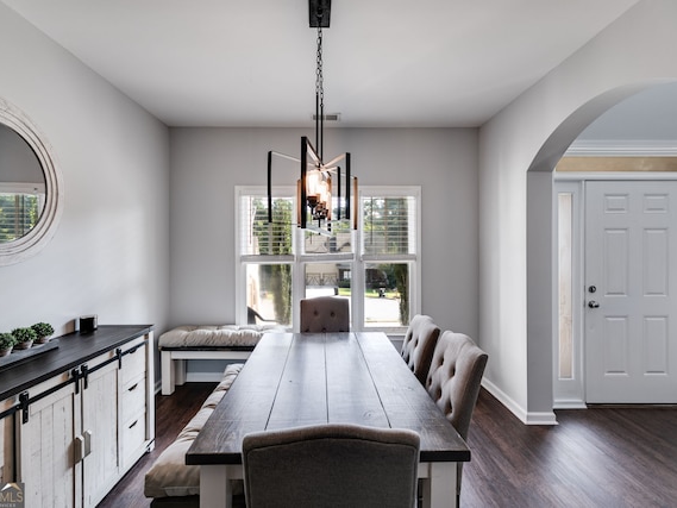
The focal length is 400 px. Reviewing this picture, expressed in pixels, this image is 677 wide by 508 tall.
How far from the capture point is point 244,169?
4.38 meters

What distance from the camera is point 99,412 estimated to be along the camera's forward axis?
2.15 meters

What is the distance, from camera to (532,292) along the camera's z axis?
11.1 ft

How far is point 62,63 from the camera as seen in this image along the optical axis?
8.47ft

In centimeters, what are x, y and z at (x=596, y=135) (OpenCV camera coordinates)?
(240, -111, 374)

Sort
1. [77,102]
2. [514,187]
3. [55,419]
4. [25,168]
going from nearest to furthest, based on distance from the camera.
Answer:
[55,419] < [25,168] < [77,102] < [514,187]

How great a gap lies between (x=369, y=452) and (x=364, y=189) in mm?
3624

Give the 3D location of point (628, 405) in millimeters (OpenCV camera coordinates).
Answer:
(2710, 1412, 3765)

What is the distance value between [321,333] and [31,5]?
2822 millimetres

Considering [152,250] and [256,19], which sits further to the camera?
[152,250]

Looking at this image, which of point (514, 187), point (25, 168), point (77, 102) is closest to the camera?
point (25, 168)

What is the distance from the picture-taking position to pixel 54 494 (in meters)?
1.80

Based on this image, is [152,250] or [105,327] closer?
[105,327]

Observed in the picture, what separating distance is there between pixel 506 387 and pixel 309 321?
2.00 m

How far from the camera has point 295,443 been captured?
3.32 ft

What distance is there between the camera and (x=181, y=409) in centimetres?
359

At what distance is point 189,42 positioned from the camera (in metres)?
2.58

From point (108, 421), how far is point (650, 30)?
3.64 m

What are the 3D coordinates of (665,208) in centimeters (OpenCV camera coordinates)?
(306, -42, 379)

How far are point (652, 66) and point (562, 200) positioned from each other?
1846mm

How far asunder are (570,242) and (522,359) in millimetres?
1221

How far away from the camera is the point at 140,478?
2.49m

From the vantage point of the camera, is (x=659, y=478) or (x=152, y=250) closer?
(x=659, y=478)
